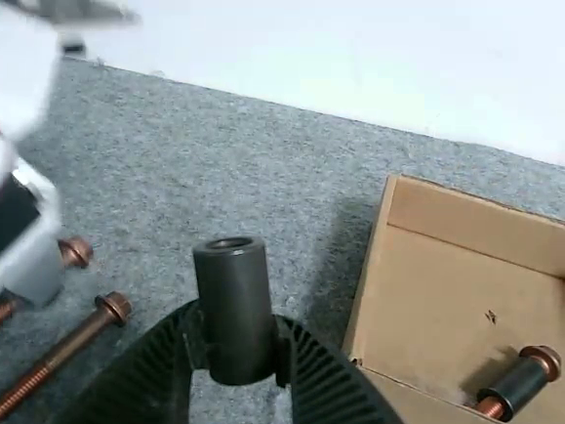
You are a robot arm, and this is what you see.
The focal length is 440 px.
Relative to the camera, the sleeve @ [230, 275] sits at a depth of 10 cm.
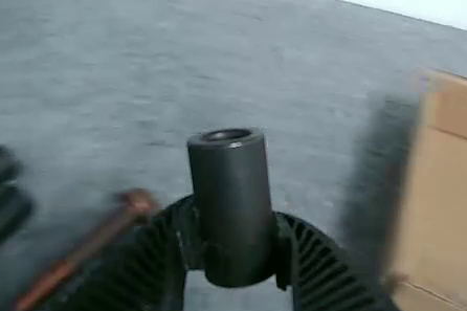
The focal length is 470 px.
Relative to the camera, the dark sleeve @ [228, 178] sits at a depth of 11 cm.
